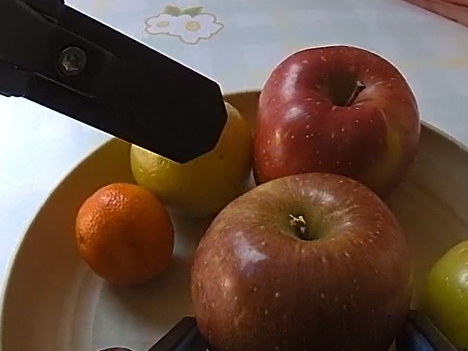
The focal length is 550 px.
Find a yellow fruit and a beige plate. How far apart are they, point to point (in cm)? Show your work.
Yellow fruit: at (200, 186), depth ≈ 18.8 cm
Beige plate: at (58, 311), depth ≈ 17.4 cm
Offset in the image plane ≈ 6.6 cm
Depth offset = 18.8 − 17.4 = 1.4 cm
Straight-line distance = √(offset in the image plane² + depth offset²) = √(6.6² + 1.4²) = 6.7 cm
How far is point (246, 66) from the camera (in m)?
0.283
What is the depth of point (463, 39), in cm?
32.4
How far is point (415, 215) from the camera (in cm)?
21.6
